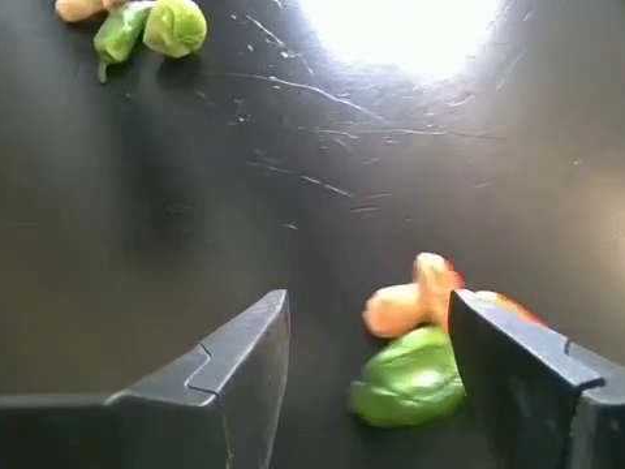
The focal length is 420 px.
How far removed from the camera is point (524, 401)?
0.231ft

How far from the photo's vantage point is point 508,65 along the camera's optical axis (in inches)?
9.71

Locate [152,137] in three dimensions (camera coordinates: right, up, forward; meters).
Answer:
(-0.071, 0.043, 0.192)

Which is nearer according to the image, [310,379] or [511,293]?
[310,379]

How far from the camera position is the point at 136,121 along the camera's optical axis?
196 millimetres

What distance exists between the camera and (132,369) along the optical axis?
139mm

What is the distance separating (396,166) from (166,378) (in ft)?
0.51

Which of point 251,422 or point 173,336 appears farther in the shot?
point 173,336

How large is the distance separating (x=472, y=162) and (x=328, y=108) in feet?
0.25

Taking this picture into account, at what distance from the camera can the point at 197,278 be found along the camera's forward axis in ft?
0.52

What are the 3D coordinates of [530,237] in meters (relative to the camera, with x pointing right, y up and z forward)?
(0.096, -0.001, 0.180)

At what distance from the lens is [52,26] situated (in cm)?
22.7

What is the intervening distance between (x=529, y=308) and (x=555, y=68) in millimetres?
171

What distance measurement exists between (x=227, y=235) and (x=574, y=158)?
0.18 meters

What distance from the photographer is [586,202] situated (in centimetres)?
19.4

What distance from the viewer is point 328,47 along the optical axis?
239 mm

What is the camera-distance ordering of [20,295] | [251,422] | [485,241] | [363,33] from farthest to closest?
[363,33], [485,241], [20,295], [251,422]

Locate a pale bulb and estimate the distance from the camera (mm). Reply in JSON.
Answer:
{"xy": [414, 302], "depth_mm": 141}
